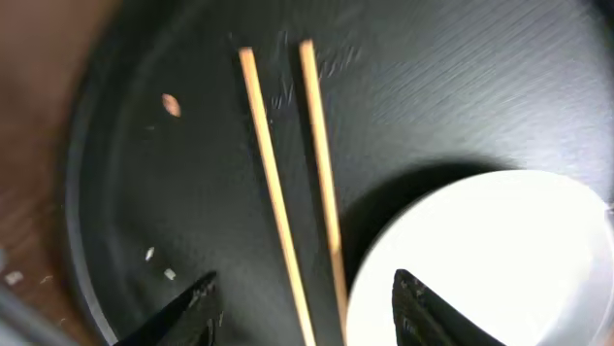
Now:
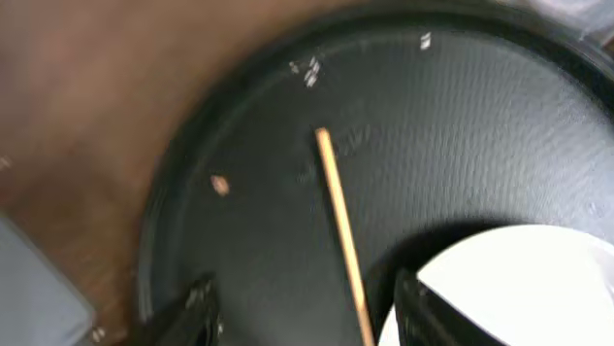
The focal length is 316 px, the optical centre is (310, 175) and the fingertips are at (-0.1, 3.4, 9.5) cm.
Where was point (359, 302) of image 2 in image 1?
[333, 246]
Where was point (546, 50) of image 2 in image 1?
out of view
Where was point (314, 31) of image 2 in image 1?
out of view
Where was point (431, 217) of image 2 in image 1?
[419, 156]
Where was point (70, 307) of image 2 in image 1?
out of view
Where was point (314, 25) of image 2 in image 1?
out of view
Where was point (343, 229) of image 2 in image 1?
[322, 165]
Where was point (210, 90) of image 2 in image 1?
out of view
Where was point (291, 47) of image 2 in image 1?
out of view
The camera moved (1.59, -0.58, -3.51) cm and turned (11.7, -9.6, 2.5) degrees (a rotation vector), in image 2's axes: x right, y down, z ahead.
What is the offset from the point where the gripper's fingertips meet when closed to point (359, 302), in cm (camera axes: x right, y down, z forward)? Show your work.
In image 1: (333, 246)
Lens distortion: small
Without the rotation = (333, 246) rotated by (-11.7, 9.6, -2.5) degrees = (396, 319)
Parallax in x = 396 - 359 = 37 px
Pixels from centre = 396 - 310 = 86 px
Depth = (focal length · move right - pixels from centre · move ahead) / parallax = (316 · 1.59 - 86 · (-3.51)) / 37 = (502.44 - (-301.86)) / 37 = 804.3 / 37 = 21.7 cm
Right of the camera = (x - centre x) · depth / focal length = (359 - 310) · 21.7 / 316 = 3.4 cm
Down from the camera = (y - centre y) · depth / focal length = (302 - 175) · 21.7 / 316 = 8.7 cm
From the fingertips = (right, down, depth) - fingertips = (3.4, 8.7, 21.7) - (-0.1, 3.4, 9.5) = (3.5, 5.3, 12.2) cm
Between the fingers? no
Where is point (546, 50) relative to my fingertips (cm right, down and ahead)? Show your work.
In image 1: out of view, so can't triangulate
Estimated depth ≈ 19.9 cm
Right of the camera ≈ 15.1 cm
Down from the camera ≈ -8.0 cm
From the fingertips = (right, down, depth) - fingertips = (15.1, -8.0, 19.9) - (-0.1, 3.4, 9.5) = (15.2, -11.4, 10.4) cm
Between the fingers? no
